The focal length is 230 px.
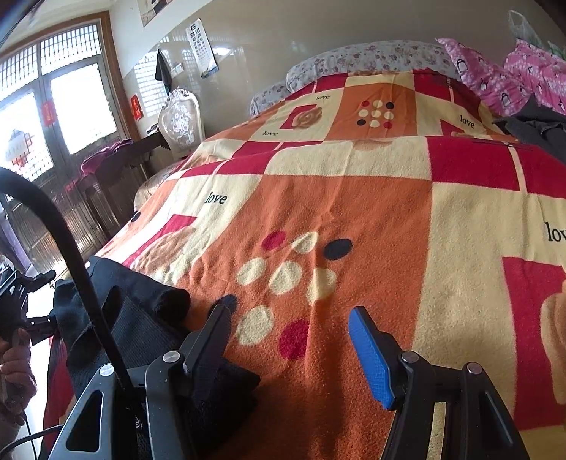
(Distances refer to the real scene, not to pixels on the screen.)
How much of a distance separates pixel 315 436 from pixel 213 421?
5.7 cm

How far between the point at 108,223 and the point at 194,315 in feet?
8.11

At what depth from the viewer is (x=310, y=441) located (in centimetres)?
8.6

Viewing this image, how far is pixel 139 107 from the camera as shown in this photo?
1.94 m

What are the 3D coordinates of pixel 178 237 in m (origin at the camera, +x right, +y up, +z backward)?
(-0.165, -0.010, -0.344)

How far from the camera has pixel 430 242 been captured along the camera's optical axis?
191mm

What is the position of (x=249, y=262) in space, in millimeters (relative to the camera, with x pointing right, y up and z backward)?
(-35, -34, -242)

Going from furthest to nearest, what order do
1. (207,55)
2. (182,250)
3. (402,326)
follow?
1. (207,55)
2. (182,250)
3. (402,326)

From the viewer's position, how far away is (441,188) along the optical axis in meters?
0.23

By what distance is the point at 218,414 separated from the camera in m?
0.10

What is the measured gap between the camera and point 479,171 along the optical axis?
0.21 metres

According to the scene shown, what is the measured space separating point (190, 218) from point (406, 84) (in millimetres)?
791

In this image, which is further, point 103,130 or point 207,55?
point 103,130

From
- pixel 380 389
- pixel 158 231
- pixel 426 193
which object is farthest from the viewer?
pixel 158 231

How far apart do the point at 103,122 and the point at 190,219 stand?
8.550 ft

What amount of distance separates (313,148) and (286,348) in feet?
0.99

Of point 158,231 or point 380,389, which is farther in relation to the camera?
point 158,231

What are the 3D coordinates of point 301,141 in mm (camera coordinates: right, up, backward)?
(52, 255, -639)

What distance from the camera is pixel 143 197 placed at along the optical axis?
140.7 cm

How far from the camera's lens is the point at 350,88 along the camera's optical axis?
0.72m

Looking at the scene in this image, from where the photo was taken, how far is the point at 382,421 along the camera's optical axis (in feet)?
0.28

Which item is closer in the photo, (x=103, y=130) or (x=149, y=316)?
(x=149, y=316)

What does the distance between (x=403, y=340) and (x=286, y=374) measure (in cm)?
7.9
